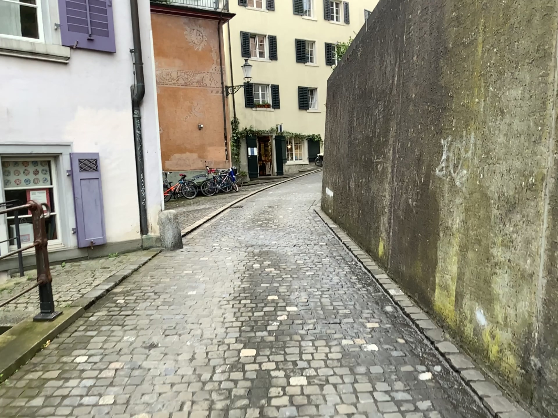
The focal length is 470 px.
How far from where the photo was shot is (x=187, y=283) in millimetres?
4973

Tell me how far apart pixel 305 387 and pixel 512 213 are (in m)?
1.53

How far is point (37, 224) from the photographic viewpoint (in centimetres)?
369

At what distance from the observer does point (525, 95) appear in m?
2.45

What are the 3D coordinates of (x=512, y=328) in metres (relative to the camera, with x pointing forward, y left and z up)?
(2.49, -1.27, -0.64)

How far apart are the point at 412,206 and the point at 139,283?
2.90 m

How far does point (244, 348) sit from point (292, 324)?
0.57m

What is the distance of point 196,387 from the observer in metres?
2.79

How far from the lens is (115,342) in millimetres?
3473

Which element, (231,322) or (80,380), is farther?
(231,322)

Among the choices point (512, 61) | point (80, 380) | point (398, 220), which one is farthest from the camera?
point (398, 220)

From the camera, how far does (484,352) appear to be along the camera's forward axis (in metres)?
2.79

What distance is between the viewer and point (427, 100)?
392cm

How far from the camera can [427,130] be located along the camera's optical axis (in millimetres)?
3891

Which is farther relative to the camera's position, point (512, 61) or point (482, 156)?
point (482, 156)

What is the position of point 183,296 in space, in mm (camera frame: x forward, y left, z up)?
(4543, 888, -847)

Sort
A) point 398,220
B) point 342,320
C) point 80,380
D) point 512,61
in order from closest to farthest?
point 512,61
point 80,380
point 342,320
point 398,220

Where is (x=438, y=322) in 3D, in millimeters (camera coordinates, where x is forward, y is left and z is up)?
(3539, -1243, -858)

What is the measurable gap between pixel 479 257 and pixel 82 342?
285 cm

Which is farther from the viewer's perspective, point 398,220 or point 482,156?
point 398,220

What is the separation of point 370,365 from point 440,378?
1.42 ft

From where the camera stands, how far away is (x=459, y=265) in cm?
316

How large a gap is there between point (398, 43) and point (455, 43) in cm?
156
